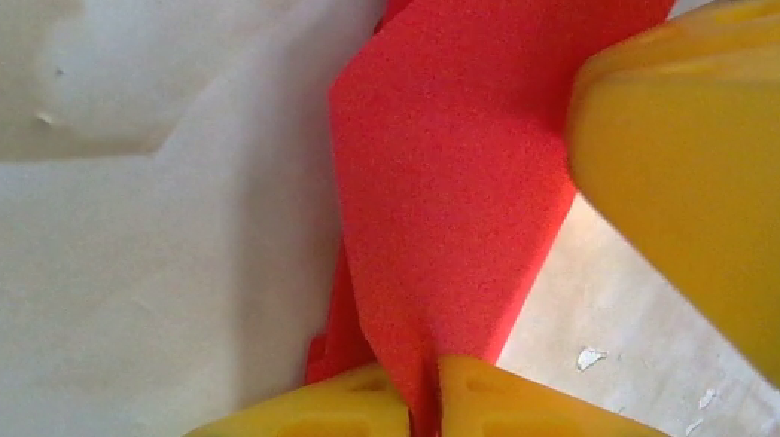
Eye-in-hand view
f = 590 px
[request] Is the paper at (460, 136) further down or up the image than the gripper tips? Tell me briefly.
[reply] In the image, the paper at (460, 136) appears further up.
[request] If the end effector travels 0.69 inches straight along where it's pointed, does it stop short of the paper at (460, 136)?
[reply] Nope
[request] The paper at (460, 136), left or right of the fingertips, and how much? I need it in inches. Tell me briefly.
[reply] Probably 0.2 inches right.
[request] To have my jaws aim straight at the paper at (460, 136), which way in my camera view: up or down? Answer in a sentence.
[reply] That's a move up.
